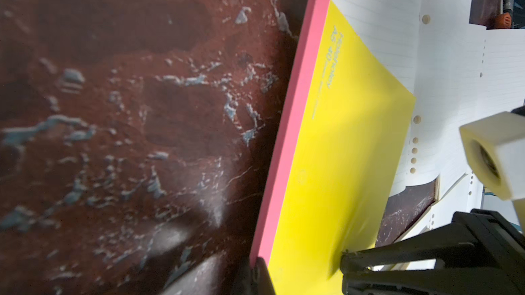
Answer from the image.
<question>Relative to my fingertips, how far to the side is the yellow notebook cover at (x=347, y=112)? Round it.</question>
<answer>Right 6 cm.</answer>
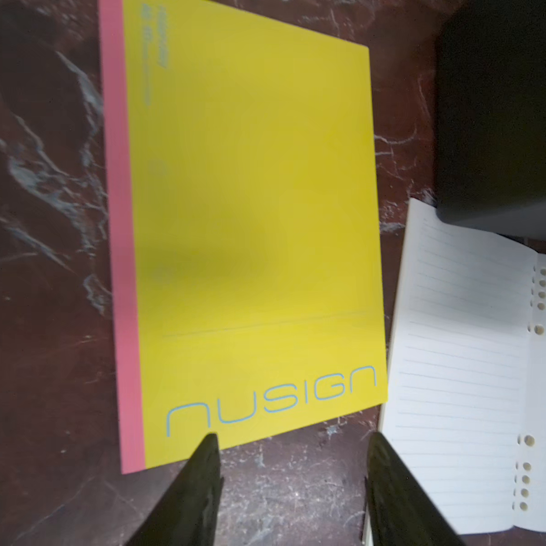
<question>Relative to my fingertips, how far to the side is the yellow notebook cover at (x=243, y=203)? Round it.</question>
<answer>Left 3 cm.</answer>
